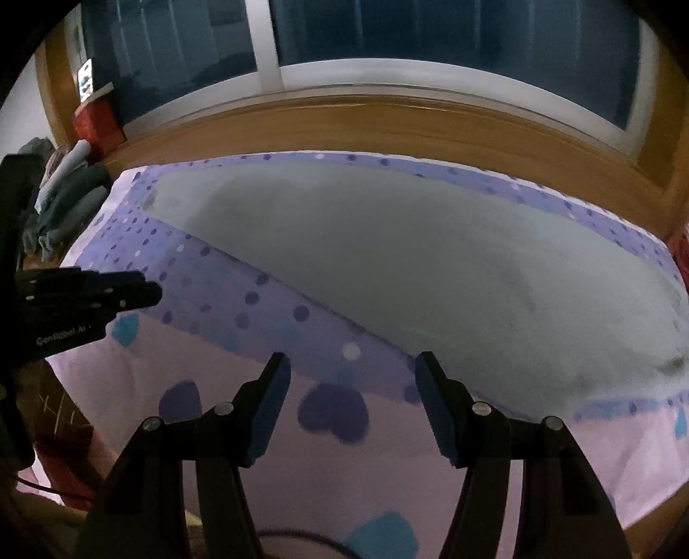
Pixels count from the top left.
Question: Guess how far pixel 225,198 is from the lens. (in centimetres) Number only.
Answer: 31.1

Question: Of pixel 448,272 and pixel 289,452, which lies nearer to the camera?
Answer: pixel 289,452

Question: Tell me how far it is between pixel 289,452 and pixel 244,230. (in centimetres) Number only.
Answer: 22.4

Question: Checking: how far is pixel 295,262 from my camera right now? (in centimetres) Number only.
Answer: 23.8

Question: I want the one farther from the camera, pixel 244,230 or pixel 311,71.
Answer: pixel 311,71

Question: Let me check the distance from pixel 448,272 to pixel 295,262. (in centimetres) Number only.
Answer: 13.6

